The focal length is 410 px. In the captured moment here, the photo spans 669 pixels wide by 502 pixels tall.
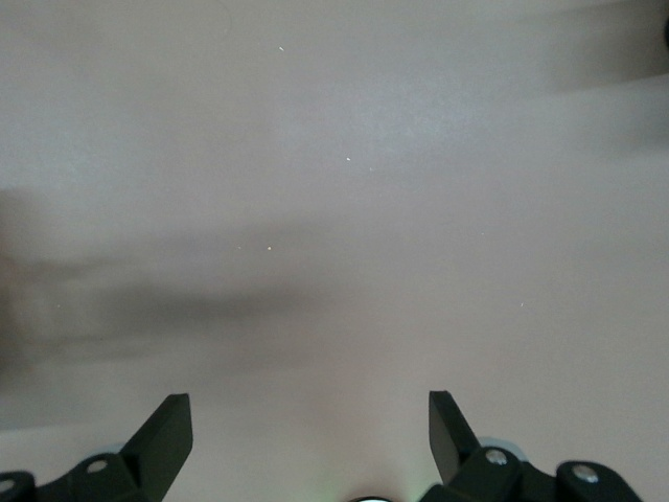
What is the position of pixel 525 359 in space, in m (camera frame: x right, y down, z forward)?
(0.297, 0.168, 0.636)

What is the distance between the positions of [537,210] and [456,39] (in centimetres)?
26.6

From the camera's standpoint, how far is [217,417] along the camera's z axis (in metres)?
0.663

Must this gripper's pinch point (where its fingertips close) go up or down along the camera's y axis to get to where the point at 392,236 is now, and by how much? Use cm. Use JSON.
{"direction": "up", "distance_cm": 8.3}

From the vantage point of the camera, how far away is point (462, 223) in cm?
59.2

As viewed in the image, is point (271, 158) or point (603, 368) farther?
point (603, 368)

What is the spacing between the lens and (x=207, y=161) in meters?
0.577

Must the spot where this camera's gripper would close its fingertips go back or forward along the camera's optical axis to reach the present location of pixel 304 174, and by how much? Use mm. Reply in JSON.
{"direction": "forward", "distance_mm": 416}

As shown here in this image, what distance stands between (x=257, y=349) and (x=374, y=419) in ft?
0.735

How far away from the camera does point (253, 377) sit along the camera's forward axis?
647mm

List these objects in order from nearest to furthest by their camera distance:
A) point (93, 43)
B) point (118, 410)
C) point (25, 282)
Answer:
point (93, 43), point (25, 282), point (118, 410)

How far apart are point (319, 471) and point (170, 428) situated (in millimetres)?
628

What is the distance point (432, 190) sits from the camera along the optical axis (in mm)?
583

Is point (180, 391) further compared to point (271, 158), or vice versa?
point (180, 391)

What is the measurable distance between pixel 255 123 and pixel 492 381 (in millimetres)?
536

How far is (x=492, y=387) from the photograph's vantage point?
2.120ft

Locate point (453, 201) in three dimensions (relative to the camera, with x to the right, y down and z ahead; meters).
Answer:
(0.168, -0.074, 0.585)

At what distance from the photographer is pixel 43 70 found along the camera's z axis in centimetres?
55.3

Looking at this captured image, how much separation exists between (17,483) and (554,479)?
132 mm

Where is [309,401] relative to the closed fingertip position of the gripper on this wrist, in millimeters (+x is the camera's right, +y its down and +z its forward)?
(-33, 181, 491)

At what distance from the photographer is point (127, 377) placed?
2.131 feet

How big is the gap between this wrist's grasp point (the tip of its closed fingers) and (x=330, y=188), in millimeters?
447

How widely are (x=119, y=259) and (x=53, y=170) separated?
0.156 meters

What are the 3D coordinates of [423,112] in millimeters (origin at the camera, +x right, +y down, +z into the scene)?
(121, -195, 561)

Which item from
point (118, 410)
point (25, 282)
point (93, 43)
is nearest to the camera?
point (93, 43)

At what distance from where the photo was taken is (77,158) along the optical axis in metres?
0.578
